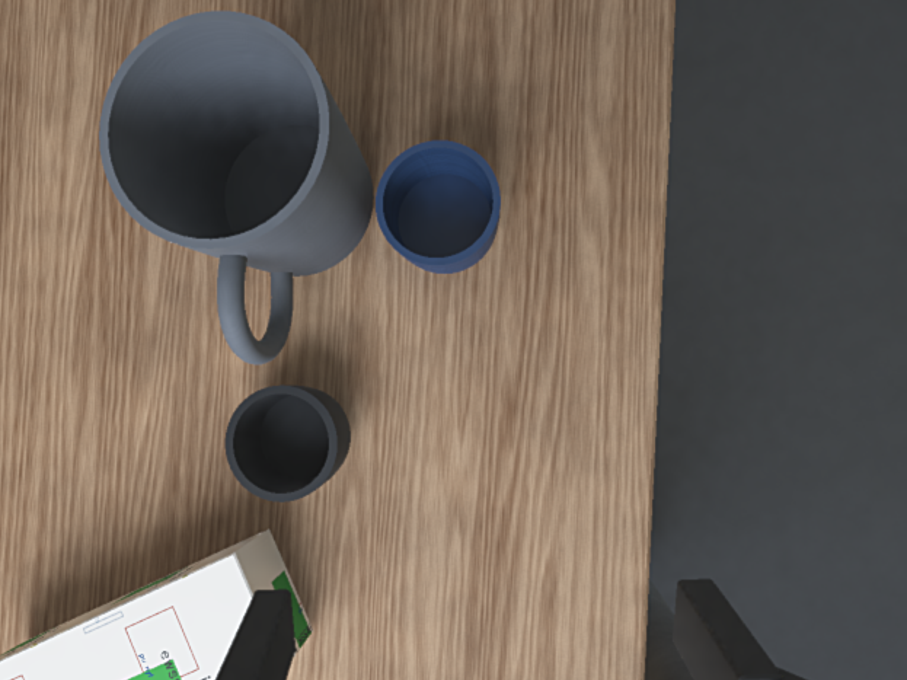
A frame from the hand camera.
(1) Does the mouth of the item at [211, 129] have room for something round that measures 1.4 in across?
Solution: yes
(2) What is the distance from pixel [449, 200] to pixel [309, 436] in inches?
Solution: 5.2
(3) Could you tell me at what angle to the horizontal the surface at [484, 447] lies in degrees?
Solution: 0
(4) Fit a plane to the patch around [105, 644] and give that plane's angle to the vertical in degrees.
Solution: 90
